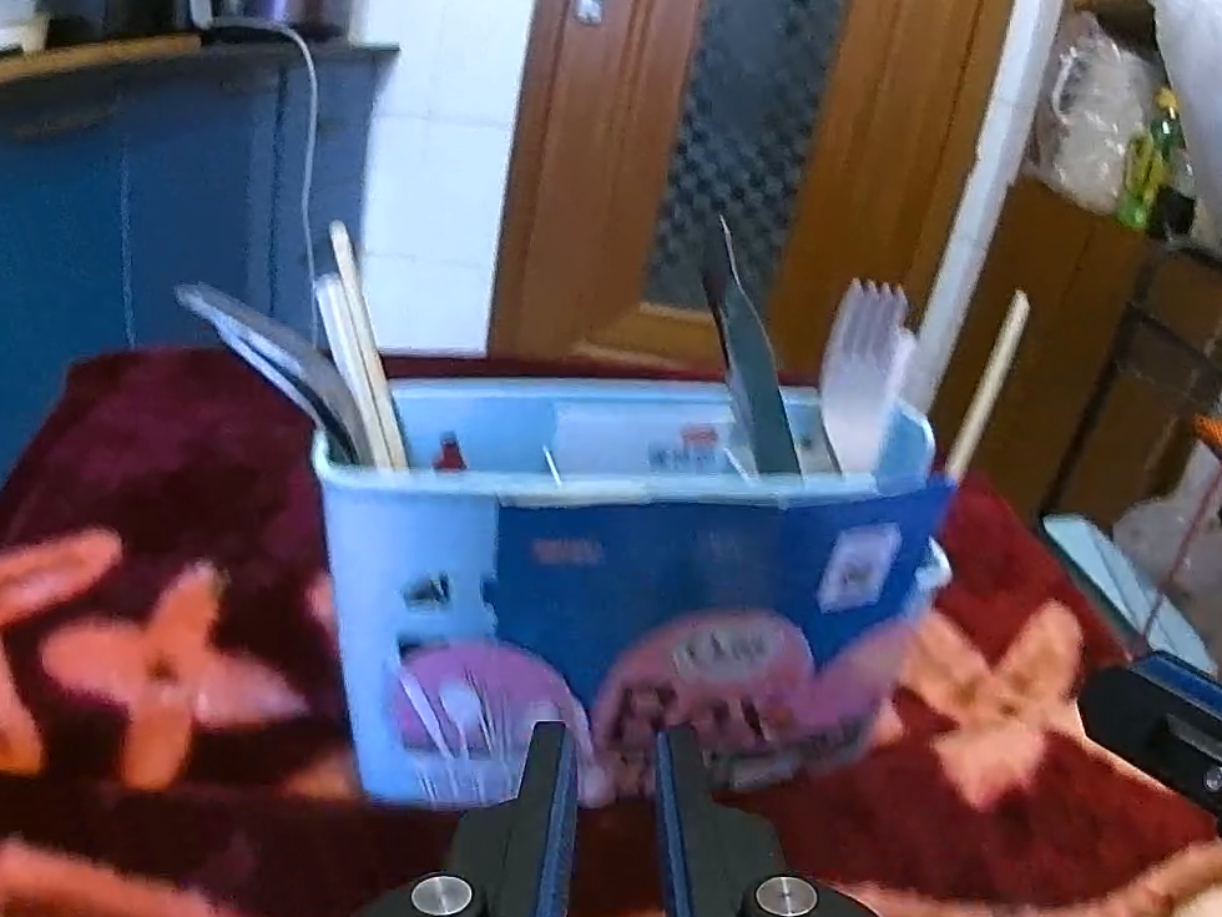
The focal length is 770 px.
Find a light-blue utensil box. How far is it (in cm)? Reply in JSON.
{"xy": [600, 573], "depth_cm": 17.9}
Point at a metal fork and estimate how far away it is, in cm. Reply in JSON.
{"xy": [863, 369], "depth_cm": 21.8}
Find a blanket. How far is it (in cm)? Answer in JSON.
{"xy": [115, 764], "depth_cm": 22.1}
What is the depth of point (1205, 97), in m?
0.483
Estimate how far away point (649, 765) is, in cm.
22.6
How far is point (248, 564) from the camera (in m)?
0.290
